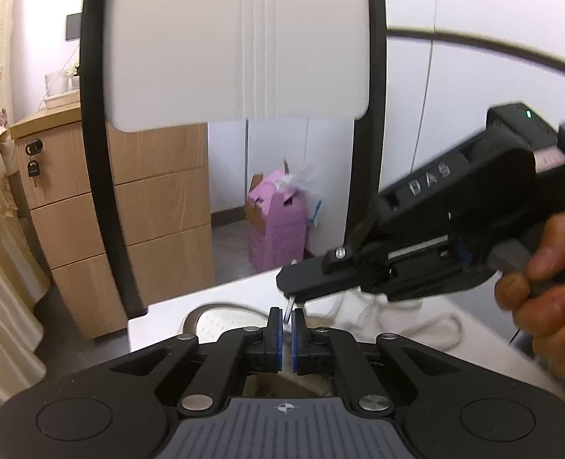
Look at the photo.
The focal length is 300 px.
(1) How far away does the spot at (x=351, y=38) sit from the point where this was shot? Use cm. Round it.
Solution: about 30 centimetres
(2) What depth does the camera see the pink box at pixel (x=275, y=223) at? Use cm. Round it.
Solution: about 85 centimetres
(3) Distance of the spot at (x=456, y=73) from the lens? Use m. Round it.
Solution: about 0.43 metres
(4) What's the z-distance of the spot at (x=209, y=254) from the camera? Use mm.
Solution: about 736 millimetres
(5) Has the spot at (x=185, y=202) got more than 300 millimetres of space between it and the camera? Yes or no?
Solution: yes
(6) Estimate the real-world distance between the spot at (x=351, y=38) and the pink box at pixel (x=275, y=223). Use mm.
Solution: about 600 millimetres
